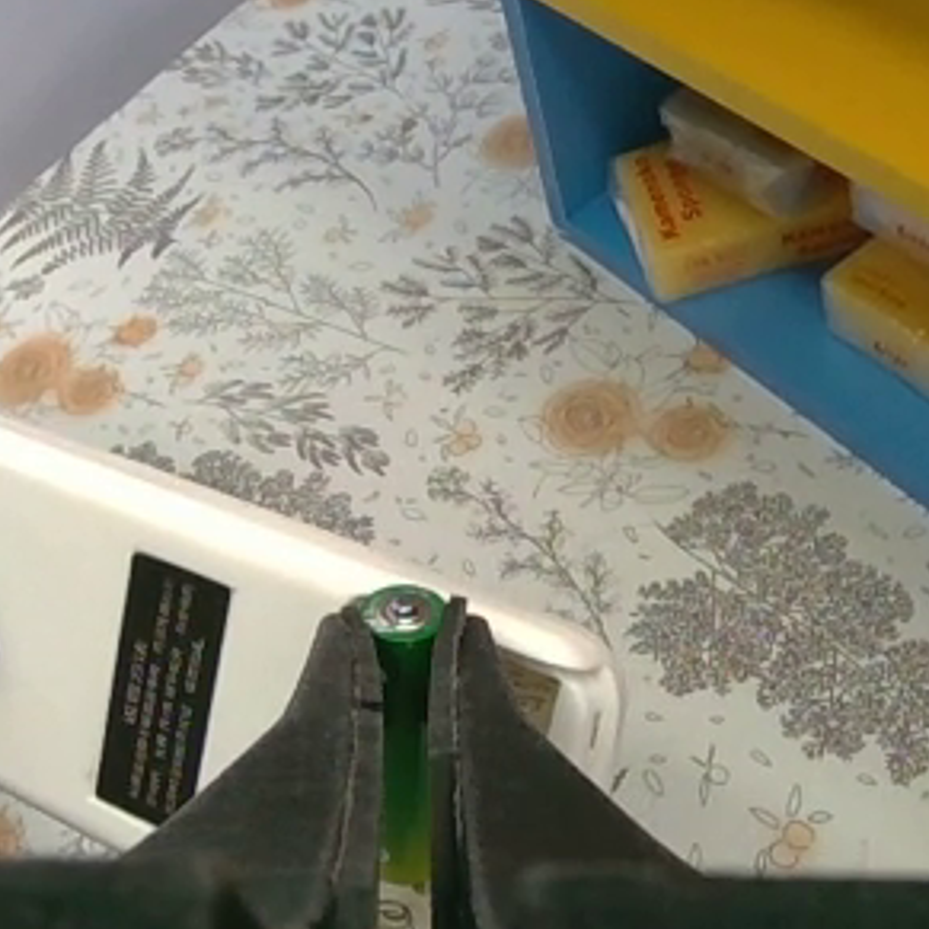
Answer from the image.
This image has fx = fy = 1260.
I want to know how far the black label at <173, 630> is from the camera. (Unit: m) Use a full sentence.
The range from the camera to the black label at <173, 630> is 0.168 m.
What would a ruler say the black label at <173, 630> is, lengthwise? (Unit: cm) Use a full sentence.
Judging from the image, the black label at <173, 630> is about 3.6 cm long.
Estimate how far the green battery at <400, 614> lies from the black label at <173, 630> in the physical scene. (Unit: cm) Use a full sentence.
The estimated distance from the green battery at <400, 614> to the black label at <173, 630> is 4.2 cm.
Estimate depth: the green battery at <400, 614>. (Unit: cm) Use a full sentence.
The green battery at <400, 614> sits 14.1 cm from the camera.
